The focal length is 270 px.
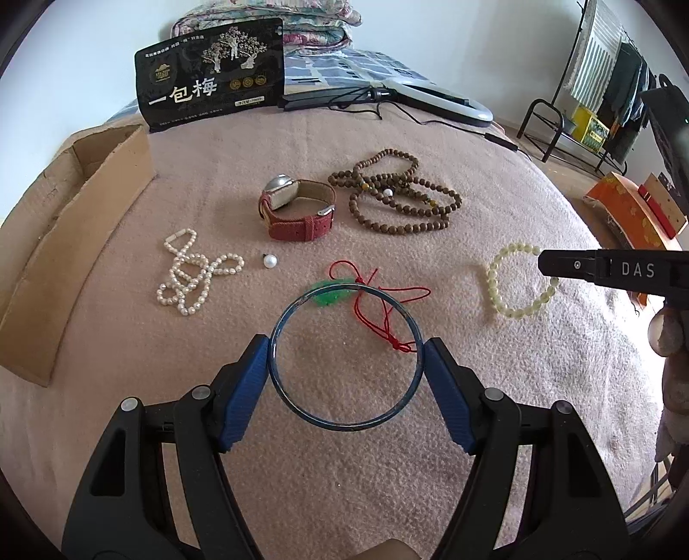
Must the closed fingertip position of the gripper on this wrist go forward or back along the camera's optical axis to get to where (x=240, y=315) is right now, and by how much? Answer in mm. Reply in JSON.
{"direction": "forward", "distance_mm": 19}

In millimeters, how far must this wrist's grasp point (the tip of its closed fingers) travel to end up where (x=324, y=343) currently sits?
21

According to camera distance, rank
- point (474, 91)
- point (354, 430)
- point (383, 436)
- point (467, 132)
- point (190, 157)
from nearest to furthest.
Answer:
point (354, 430) < point (383, 436) < point (190, 157) < point (467, 132) < point (474, 91)

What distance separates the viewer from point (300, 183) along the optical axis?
8.15 inches

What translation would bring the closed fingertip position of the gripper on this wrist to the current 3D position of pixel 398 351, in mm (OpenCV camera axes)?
(31, 12, 18)

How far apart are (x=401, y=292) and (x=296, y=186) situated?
0.386ft

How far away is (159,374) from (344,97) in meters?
0.435

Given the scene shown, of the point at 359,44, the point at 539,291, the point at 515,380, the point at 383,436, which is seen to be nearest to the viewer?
the point at 383,436

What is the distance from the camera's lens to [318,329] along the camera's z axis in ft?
0.496

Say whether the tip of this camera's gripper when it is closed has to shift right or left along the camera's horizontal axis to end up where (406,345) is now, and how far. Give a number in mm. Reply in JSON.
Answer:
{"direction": "right", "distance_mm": 36}

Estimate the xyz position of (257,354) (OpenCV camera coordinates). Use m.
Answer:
(-0.034, 0.032, 0.095)

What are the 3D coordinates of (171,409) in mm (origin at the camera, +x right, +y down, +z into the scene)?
(-56, 45, 63)

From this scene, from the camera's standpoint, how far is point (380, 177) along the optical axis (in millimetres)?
236

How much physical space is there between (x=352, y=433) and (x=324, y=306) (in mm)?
77

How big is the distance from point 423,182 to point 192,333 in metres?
0.224

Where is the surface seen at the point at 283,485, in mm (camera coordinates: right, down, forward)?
(-31, 106, 98)

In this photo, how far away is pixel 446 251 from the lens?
0.199 meters

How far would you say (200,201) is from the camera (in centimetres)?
20.5

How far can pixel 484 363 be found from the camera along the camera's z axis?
0.148 m

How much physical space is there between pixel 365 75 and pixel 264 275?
72.8 cm

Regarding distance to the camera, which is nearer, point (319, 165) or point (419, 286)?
point (419, 286)

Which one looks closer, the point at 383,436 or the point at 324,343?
the point at 383,436

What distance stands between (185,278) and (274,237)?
0.070 m

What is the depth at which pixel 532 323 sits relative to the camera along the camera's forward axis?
0.558 feet

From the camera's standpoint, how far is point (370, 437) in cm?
11.8

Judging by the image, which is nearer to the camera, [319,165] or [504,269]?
[504,269]

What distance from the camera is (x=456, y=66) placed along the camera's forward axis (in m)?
1.225
